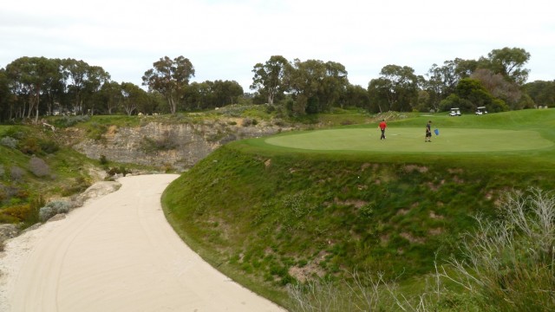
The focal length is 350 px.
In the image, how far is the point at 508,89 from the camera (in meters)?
62.7

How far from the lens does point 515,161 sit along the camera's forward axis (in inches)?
596

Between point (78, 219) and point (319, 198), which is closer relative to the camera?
point (319, 198)

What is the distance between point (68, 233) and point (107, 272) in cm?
789

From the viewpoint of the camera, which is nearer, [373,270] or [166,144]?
[373,270]

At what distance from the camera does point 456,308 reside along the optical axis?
8227mm

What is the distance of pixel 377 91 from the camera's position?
254 feet

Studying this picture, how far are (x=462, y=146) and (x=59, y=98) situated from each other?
7762 centimetres

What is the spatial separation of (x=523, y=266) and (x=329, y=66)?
7312cm

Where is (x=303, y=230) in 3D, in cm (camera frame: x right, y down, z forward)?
(123, 344, 1644)

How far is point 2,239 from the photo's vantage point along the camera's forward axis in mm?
22047

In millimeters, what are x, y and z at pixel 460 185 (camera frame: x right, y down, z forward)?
(7719, 1223, 14891)

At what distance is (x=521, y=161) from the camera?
15086mm

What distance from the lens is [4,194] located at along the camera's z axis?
33.1 m

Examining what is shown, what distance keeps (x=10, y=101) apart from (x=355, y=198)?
215 feet

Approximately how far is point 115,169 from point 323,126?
36753 millimetres

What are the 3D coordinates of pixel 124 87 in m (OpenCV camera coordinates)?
(-32.90, -14.63, 76.06)

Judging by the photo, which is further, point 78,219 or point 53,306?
point 78,219

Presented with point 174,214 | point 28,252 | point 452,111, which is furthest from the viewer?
point 452,111

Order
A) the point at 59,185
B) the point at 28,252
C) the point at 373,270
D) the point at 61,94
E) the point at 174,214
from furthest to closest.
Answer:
1. the point at 61,94
2. the point at 59,185
3. the point at 174,214
4. the point at 28,252
5. the point at 373,270

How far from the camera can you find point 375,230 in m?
14.6

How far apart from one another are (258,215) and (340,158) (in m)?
5.36

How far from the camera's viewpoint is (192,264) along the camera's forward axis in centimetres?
1675
